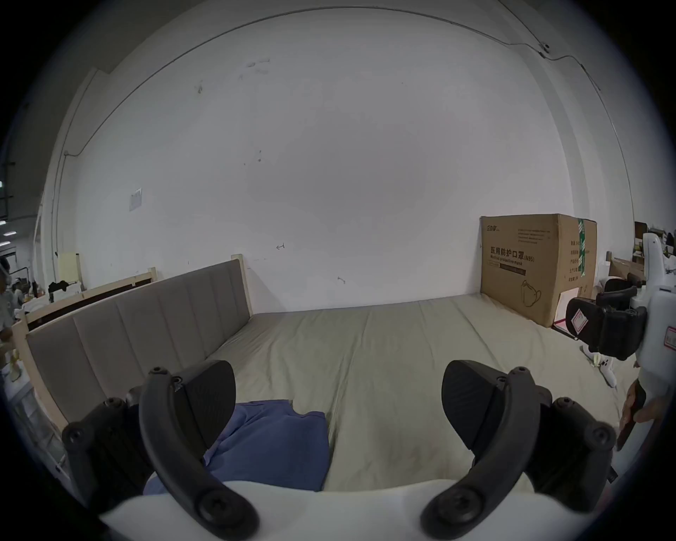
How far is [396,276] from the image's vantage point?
1.125m

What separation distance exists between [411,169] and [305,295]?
3.165ft

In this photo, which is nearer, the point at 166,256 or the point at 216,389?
the point at 216,389

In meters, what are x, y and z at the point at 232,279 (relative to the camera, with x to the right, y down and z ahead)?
(-0.567, 0.041, 0.984)

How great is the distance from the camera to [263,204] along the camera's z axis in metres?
1.073

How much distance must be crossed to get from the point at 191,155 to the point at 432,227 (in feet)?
5.520

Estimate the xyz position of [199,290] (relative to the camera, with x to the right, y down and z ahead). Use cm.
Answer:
(-57.6, 7.7, 70.2)

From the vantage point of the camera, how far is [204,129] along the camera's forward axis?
0.969 metres

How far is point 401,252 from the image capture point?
1099 millimetres

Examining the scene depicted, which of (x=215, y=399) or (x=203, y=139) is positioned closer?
(x=215, y=399)

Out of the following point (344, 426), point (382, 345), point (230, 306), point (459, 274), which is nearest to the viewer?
point (344, 426)

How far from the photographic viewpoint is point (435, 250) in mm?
1089

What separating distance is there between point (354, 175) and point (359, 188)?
7.9 cm

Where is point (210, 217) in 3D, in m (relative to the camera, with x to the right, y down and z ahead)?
(-0.829, -0.349, 1.096)

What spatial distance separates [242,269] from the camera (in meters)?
1.108

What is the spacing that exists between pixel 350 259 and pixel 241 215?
2.310 ft

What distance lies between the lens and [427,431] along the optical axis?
31.6cm

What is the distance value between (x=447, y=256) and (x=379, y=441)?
1.063 metres

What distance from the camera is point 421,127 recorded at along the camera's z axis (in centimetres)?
93.9

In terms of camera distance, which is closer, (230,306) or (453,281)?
(230,306)

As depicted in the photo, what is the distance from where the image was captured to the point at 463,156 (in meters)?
0.958

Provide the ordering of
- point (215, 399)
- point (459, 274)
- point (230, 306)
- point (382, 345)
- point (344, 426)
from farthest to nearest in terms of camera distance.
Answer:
1. point (459, 274)
2. point (230, 306)
3. point (382, 345)
4. point (344, 426)
5. point (215, 399)

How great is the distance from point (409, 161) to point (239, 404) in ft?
4.360
